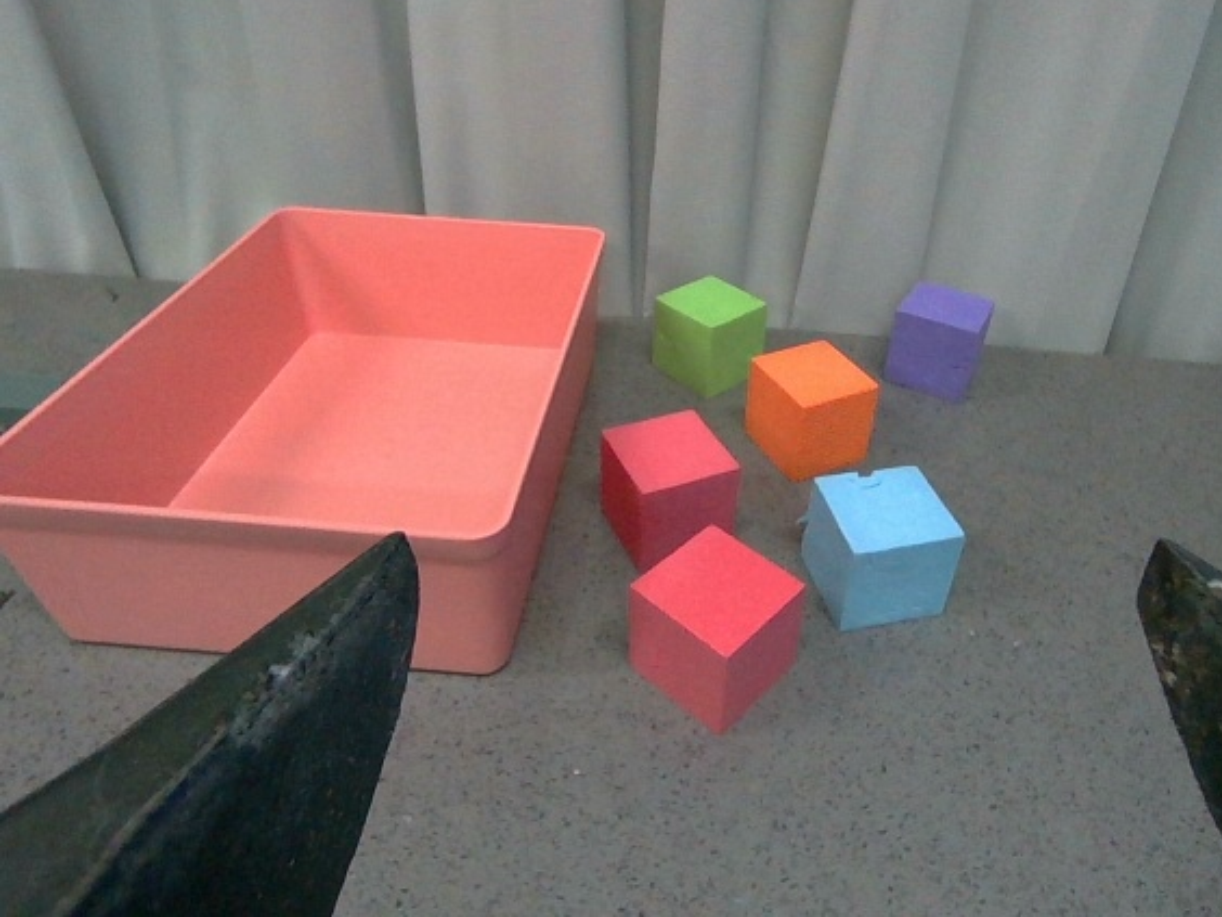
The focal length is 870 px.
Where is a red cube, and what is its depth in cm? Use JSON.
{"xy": [716, 612], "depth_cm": 38.7}
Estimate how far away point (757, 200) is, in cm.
69.9
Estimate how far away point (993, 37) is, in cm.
61.2
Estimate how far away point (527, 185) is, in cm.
69.3
